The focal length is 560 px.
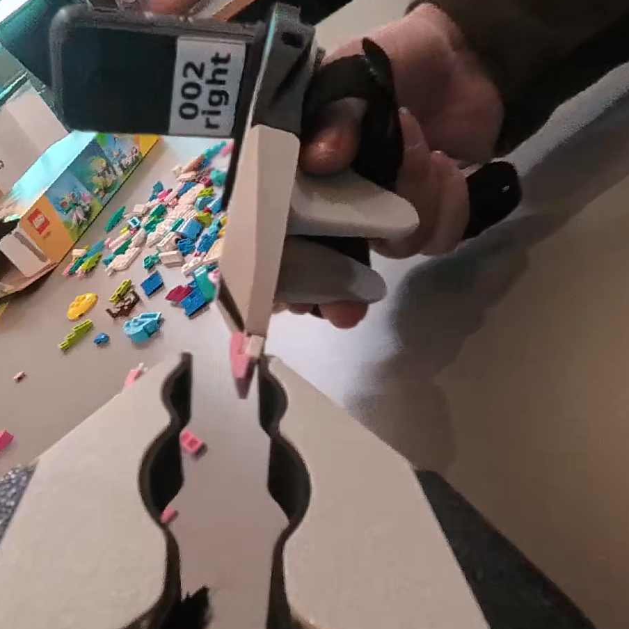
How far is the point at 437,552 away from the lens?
0.079m

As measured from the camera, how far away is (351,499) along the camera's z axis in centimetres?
8.7

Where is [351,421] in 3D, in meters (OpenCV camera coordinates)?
(0.006, 0.021, 0.108)

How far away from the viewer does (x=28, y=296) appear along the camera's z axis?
579 mm

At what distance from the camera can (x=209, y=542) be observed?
0.682 ft

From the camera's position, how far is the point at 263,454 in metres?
0.233

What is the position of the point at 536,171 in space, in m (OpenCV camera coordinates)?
(0.098, -0.062, 0.298)

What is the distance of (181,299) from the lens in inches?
14.81

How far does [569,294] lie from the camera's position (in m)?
0.227

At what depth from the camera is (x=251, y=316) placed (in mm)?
147

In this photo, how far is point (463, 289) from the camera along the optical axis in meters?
0.258
